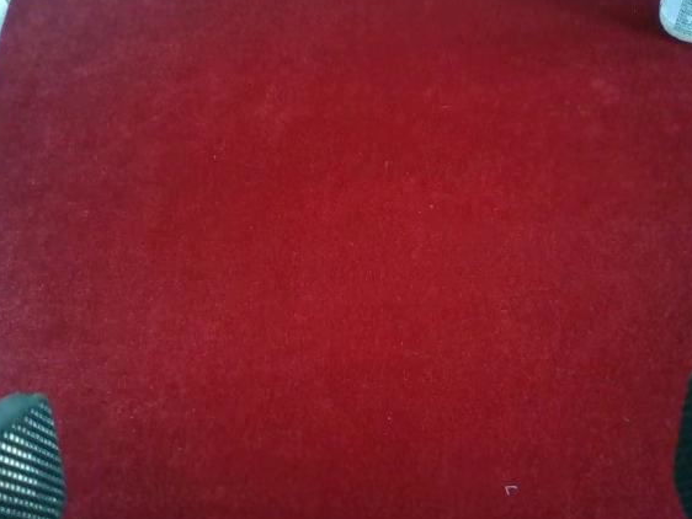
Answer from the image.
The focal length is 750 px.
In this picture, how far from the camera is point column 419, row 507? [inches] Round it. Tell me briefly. About 14 inches.
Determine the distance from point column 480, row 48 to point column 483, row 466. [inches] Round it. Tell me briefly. Straight line: 11 inches.
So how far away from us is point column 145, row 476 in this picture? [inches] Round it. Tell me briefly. It's 14 inches away.
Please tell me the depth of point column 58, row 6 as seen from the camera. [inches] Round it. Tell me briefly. Roughly 22 inches from the viewpoint.
